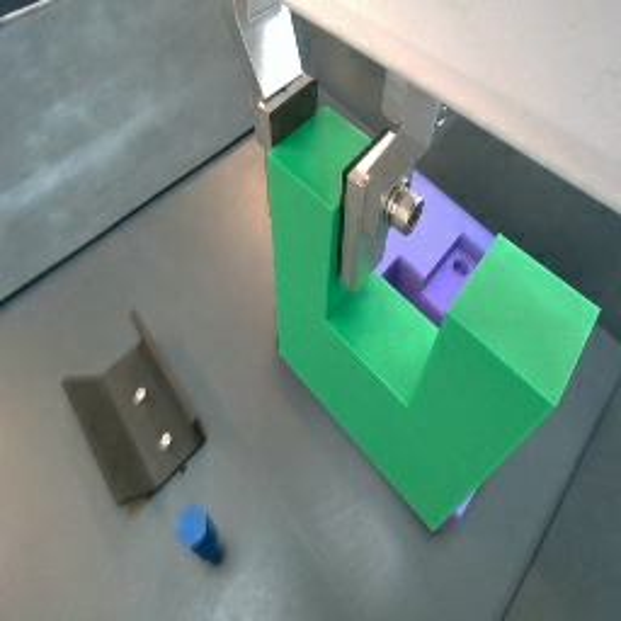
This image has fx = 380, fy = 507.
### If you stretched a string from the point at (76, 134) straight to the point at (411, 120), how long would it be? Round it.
Approximately 51 cm.

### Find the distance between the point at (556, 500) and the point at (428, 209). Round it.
Approximately 27 cm.

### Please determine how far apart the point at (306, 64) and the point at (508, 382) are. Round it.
Approximately 64 cm.

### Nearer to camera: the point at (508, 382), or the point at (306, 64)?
The point at (508, 382).

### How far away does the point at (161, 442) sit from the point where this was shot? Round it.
Approximately 37 cm.

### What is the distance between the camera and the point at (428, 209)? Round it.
Approximately 46 cm.

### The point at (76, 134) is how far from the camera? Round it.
Approximately 48 cm.

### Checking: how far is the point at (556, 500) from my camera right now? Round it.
Approximately 37 cm.

